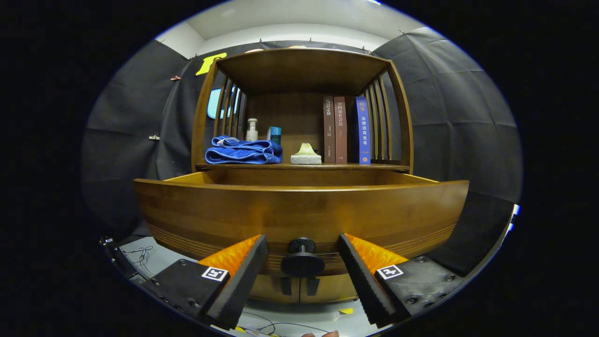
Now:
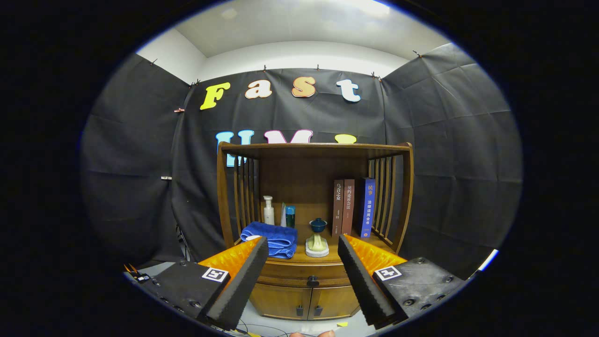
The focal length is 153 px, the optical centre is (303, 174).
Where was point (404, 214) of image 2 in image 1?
[404, 112]
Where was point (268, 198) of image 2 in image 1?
[253, 120]
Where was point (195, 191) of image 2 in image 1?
[181, 149]
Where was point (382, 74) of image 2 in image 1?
[371, 48]
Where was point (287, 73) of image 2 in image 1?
[281, 43]
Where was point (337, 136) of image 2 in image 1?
hidden
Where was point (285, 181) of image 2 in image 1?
[272, 113]
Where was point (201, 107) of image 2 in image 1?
[197, 73]
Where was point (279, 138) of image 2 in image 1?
hidden
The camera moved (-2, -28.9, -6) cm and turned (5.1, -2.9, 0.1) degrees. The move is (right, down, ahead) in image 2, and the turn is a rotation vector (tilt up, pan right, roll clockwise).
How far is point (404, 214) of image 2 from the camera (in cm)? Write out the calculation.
Same point in image 1: (404, 112)
Lens distortion: too large to triangulate
Depth ~ 36.1 cm
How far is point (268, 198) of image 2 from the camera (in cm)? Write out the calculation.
Same point in image 1: (253, 120)
Lens distortion: too large to triangulate
Depth ~ 59.1 cm
